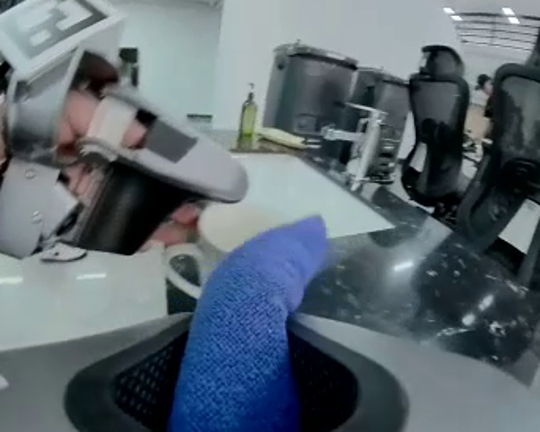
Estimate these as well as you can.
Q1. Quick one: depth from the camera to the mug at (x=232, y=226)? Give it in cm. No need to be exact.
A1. The camera is 18 cm from the mug at (x=232, y=226).

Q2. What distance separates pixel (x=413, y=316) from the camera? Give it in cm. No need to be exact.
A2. About 22 cm.

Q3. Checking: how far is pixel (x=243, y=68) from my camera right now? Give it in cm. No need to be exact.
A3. Estimated at 110 cm.

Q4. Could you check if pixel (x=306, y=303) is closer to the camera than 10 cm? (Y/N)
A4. N

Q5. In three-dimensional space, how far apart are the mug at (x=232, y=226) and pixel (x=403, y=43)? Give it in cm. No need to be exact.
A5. I'd say 301 cm.

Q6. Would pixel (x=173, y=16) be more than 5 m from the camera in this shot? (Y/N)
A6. N

